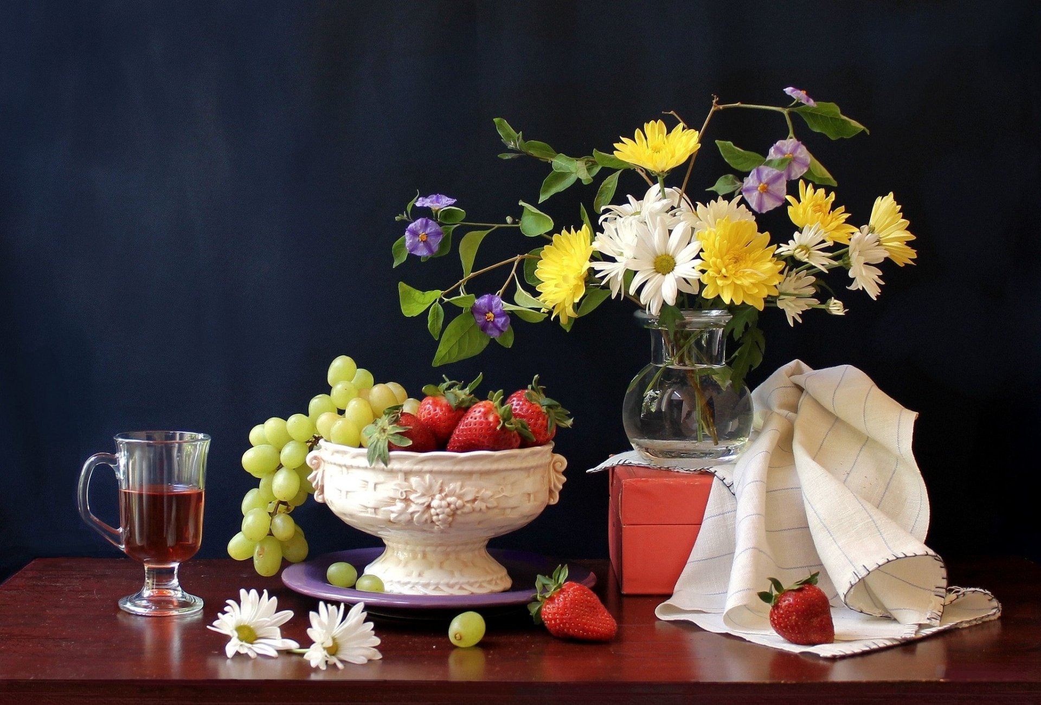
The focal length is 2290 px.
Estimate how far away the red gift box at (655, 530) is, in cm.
172.1
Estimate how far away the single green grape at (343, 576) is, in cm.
169.3
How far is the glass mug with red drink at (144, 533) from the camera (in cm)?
168.7
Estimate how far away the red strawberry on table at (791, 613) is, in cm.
158.2
